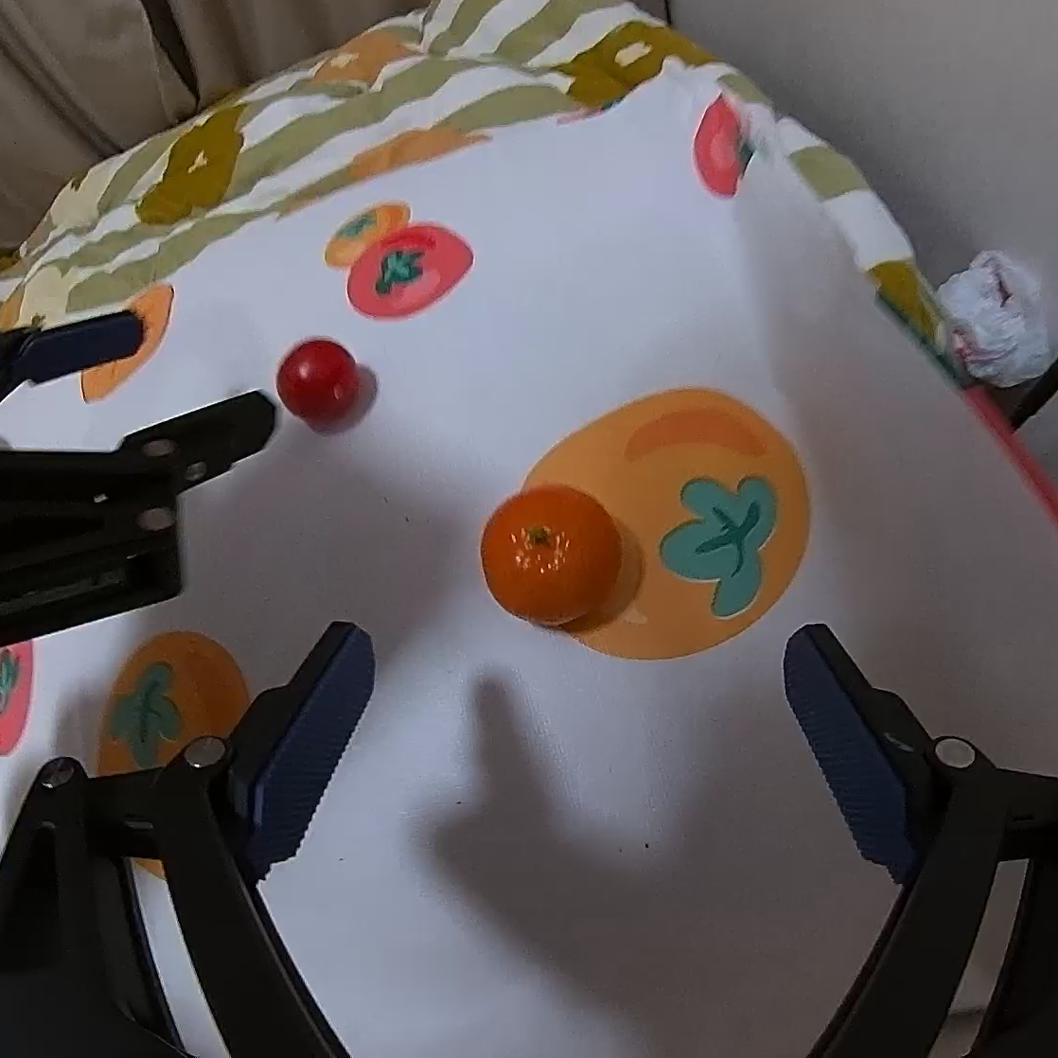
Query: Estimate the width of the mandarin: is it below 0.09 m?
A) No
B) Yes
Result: B
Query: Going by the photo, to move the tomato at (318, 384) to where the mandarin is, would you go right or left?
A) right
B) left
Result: A
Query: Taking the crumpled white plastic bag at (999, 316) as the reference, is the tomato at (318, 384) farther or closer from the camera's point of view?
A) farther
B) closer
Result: B
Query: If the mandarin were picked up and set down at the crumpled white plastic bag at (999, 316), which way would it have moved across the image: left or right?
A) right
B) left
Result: A
